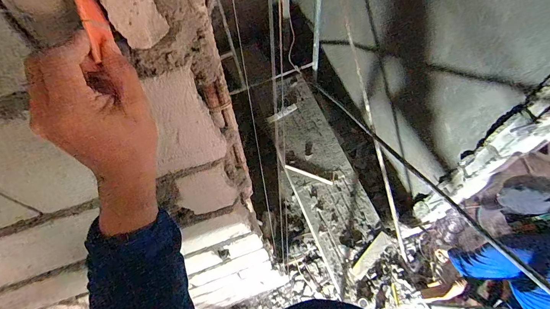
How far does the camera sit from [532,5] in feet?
3.031

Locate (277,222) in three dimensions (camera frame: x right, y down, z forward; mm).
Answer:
(16, 512, 2213)

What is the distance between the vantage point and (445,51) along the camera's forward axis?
1310mm

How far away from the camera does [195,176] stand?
51.0 centimetres

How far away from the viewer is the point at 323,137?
6.585ft

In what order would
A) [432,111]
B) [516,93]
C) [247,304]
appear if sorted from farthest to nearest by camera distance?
1. [247,304]
2. [432,111]
3. [516,93]

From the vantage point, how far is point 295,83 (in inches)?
87.26

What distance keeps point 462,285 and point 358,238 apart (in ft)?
1.805

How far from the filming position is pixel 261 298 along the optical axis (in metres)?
2.027

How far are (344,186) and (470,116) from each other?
808mm

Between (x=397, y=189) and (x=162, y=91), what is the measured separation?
196.2 centimetres

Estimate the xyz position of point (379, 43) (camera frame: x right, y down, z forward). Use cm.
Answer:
(61.1, -65.1, 172.3)

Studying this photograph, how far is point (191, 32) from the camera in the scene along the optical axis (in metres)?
0.316

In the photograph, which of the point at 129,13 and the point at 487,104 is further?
the point at 487,104

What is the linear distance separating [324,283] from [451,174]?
3.619ft

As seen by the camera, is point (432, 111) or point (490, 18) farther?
point (432, 111)

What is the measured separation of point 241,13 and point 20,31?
1984 mm

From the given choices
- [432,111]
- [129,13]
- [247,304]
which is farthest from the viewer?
[247,304]

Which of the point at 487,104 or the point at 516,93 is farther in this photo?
the point at 487,104

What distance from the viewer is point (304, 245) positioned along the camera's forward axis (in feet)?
6.984

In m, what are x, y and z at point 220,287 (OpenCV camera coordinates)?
(-0.299, 0.734, 1.628)

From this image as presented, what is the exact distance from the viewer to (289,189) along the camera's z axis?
224.2 cm

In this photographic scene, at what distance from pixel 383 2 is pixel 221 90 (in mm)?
1535
